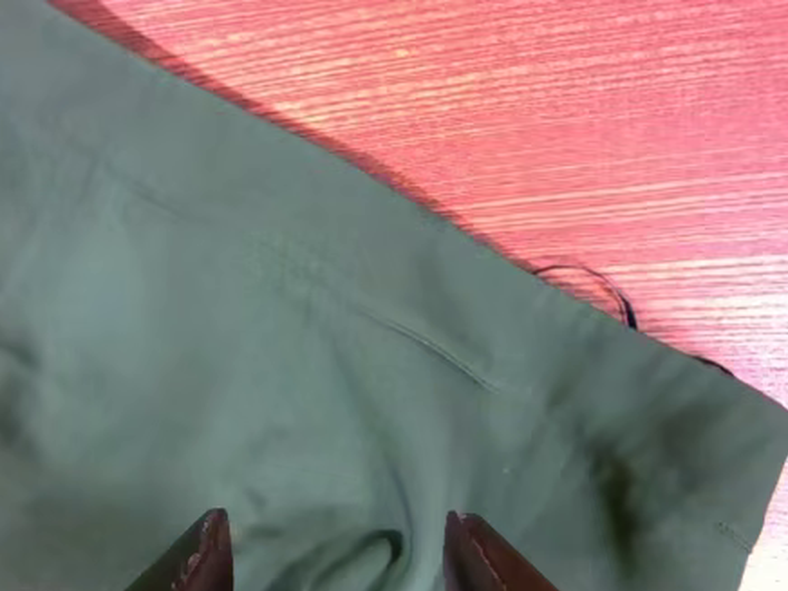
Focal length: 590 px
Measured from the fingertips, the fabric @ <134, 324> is 15.3 cm away.
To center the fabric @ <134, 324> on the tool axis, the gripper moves 8.2 cm to the left and 2.0 cm down.
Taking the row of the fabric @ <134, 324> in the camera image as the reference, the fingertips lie below it.
